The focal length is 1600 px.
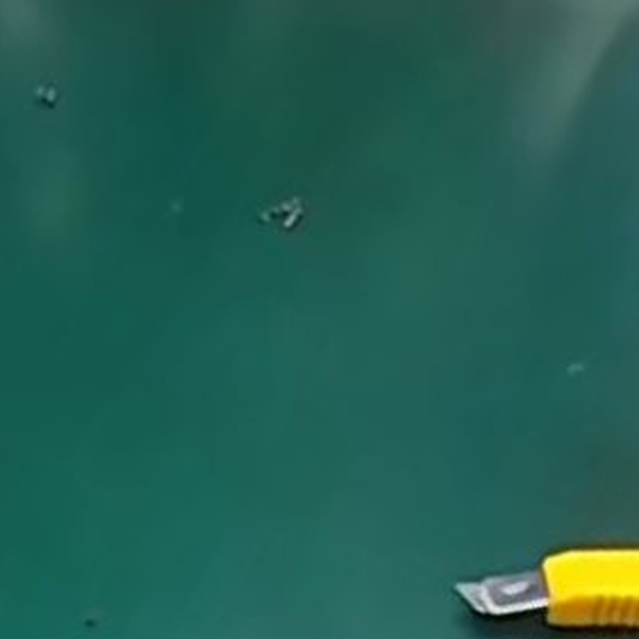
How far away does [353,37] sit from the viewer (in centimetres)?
73.1

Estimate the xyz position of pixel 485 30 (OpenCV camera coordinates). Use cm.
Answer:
(7.3, -12.7, 69.7)

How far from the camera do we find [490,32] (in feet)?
2.288

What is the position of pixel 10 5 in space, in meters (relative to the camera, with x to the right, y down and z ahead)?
(-0.150, -0.152, 0.769)

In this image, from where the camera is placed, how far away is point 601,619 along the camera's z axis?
337 millimetres

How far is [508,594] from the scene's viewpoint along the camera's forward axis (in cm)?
34.0

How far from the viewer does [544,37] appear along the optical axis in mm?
686

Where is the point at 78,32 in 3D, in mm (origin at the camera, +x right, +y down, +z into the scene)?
(-118, -140, 776)

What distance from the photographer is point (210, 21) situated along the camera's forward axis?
0.760 metres

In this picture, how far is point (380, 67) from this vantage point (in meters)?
0.732

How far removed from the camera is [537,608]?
1.111 feet

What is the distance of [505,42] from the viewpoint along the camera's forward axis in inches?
27.41
